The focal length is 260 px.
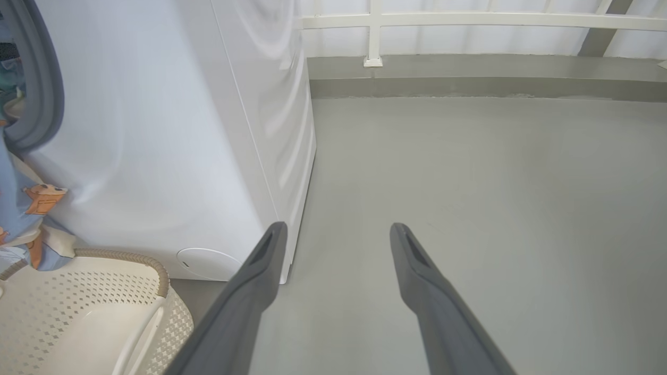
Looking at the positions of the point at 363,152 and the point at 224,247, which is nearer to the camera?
the point at 224,247

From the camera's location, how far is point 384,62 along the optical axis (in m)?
1.117

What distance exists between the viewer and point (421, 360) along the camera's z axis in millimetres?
354

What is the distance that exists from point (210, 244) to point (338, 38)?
1017 mm

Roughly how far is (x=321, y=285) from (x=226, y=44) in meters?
0.386

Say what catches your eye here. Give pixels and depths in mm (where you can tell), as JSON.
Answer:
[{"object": "grey rubber ring", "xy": [44, 93]}, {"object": "white railing", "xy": [469, 18], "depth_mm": 970}]

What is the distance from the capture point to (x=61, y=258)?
0.363m

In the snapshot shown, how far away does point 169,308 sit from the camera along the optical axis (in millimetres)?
334

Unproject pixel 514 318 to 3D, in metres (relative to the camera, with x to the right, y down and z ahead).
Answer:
(0.288, 0.209, 0.398)

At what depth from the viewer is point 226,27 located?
0.797 feet

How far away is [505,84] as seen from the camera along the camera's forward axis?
3.141 ft

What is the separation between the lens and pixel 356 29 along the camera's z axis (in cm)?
107.0

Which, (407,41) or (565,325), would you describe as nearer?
(565,325)

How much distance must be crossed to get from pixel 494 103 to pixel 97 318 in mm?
1249

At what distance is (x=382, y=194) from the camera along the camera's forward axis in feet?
2.087

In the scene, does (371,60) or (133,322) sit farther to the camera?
(371,60)

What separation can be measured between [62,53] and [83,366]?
0.480m

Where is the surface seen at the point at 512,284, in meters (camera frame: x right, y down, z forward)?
(0.310, 0.169, 0.441)
